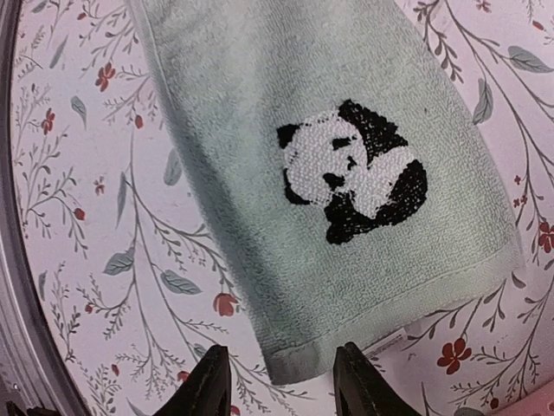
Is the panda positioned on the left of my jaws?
No
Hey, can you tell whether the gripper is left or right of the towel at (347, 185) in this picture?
Left
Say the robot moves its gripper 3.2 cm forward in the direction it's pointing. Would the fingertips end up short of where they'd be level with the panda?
Yes
